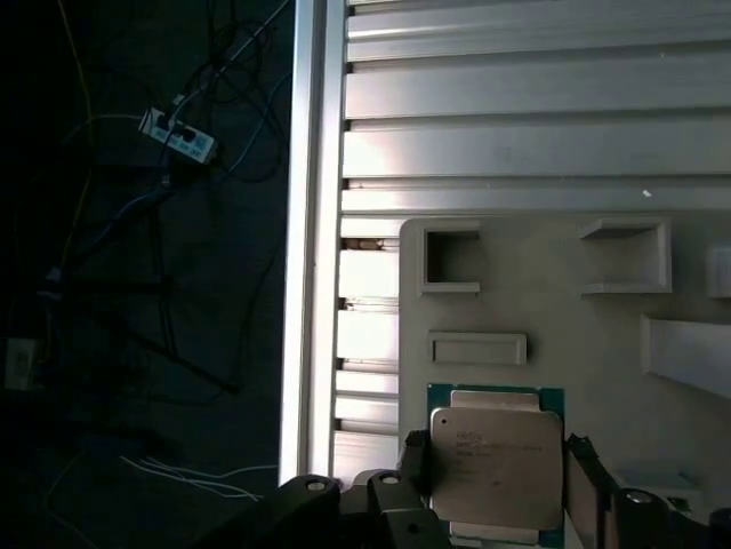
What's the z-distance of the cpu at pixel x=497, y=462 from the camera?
146 millimeters.
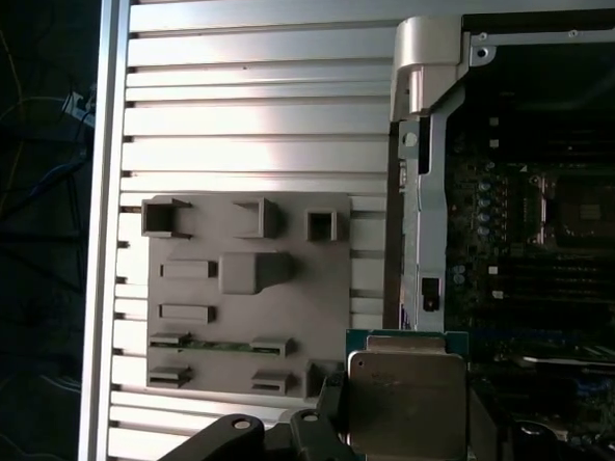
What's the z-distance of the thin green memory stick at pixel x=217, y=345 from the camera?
420 millimeters.
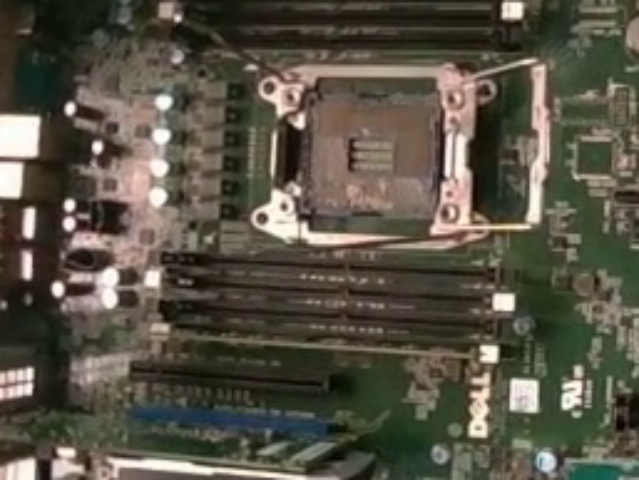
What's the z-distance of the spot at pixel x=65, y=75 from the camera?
461 millimeters.
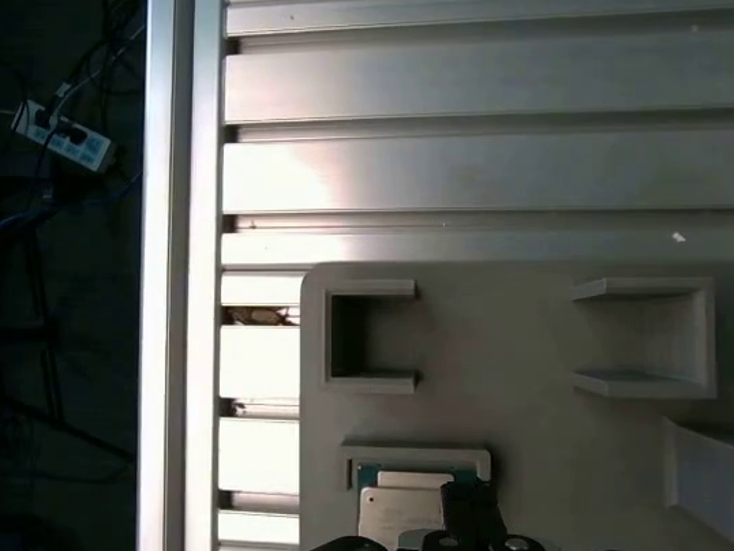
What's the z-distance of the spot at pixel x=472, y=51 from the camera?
230 millimeters.
